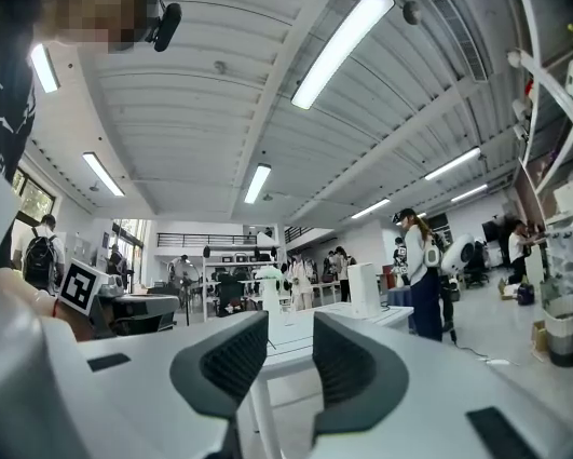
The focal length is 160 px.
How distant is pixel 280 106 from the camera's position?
167.7cm

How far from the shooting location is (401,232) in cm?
492.9

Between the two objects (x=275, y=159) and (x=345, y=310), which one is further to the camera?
(x=275, y=159)

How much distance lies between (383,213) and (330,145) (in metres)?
3.374

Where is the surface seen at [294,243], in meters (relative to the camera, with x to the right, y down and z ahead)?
(0.270, 0.501, 5.754)

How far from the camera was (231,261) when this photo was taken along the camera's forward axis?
12.253 feet

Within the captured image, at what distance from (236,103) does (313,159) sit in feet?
5.059

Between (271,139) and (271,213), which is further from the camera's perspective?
(271,213)

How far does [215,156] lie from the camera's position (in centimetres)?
231.9

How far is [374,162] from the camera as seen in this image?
2515mm

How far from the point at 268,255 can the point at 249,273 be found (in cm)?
64.8

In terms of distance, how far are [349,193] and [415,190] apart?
1.836 meters

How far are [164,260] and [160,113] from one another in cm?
614.8

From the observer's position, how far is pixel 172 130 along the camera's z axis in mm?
1689

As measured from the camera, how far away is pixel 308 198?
3.955m

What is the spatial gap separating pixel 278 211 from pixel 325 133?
2.814m

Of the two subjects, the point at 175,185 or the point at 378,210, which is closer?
the point at 175,185

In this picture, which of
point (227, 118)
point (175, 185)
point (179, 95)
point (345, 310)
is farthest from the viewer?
point (175, 185)

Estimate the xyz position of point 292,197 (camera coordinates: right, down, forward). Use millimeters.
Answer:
(154, -772, 3821)

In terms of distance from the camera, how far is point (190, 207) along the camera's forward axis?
3791mm

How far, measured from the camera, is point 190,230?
5.102 metres

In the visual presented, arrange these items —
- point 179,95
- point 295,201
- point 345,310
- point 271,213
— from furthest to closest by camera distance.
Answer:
point 271,213
point 295,201
point 179,95
point 345,310

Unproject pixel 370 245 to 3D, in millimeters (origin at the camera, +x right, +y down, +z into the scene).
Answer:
(2755, 527, 4958)
